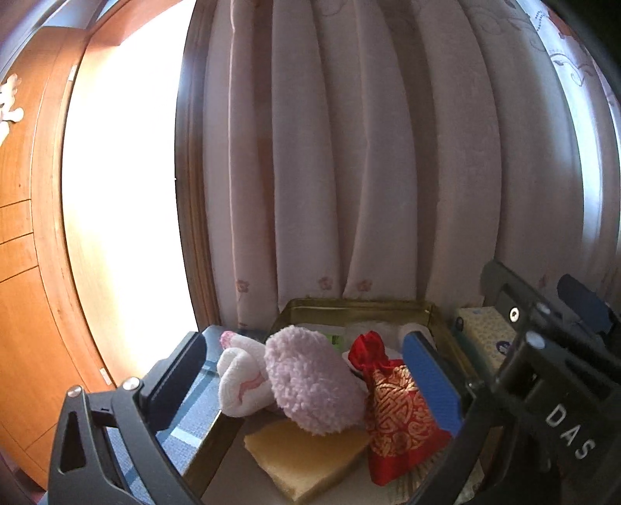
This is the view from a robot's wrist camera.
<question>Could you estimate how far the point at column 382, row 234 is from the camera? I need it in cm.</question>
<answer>Maybe 25.0 centimetres.</answer>
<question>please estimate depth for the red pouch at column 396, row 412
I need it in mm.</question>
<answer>It's about 118 millimetres away.</answer>
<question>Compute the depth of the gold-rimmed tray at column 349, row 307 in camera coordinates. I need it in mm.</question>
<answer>305 millimetres from the camera.</answer>
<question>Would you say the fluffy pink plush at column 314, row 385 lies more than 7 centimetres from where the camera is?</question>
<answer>yes</answer>
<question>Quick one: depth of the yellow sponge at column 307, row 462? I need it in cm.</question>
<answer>Roughly 10.5 centimetres from the viewpoint.</answer>
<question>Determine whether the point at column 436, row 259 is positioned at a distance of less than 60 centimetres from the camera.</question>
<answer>yes</answer>
